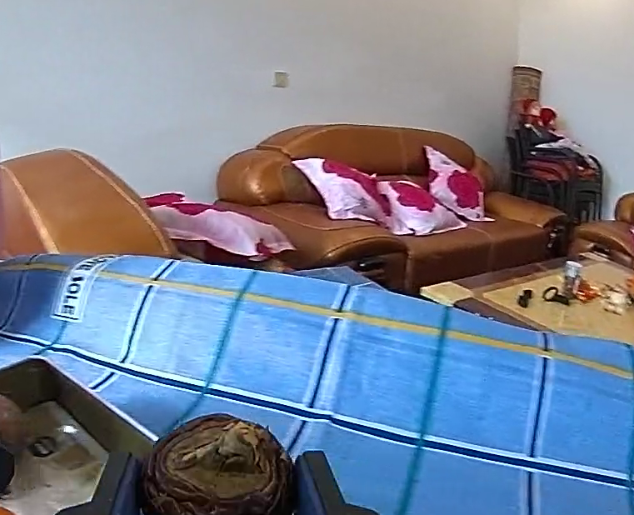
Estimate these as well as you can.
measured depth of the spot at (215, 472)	0.10 meters
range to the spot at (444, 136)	3.33 meters
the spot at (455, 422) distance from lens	0.32 meters
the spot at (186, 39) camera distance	2.33 meters
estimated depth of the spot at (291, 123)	2.84 meters
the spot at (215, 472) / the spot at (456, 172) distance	3.12 meters
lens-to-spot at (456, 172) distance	3.04 meters
